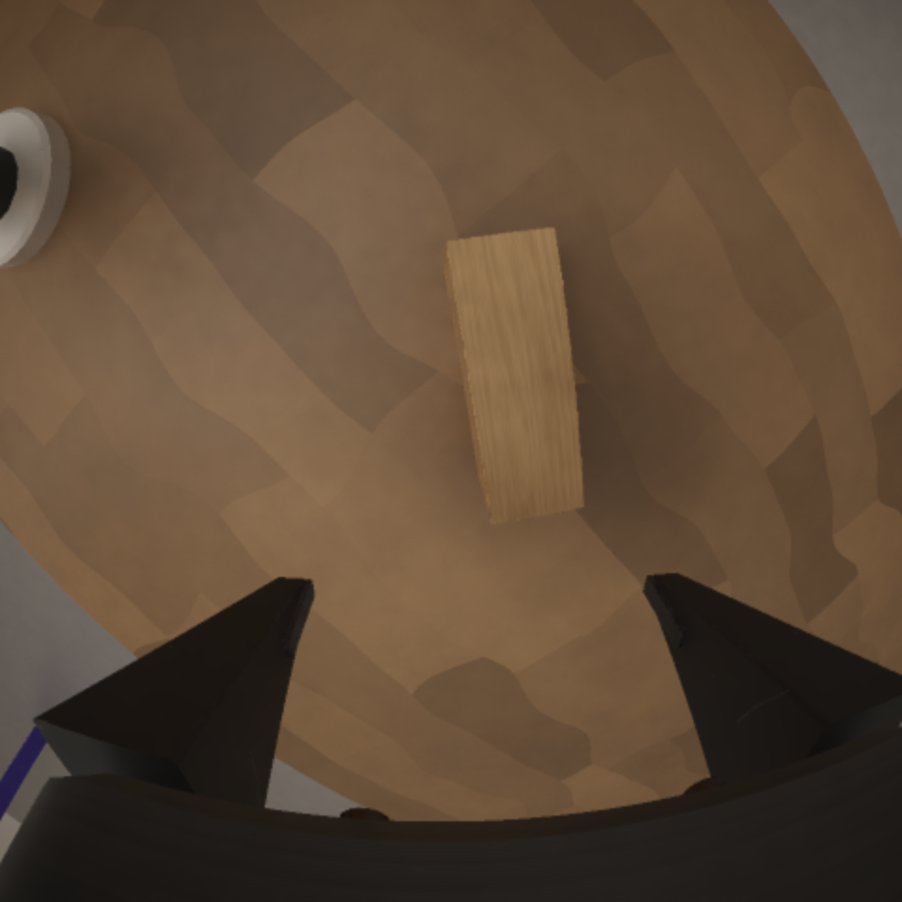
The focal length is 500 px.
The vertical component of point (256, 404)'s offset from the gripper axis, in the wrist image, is 1 centimetre up.
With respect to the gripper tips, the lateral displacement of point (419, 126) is 2 centimetres left.
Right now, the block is 9 centimetres from the gripper tips.
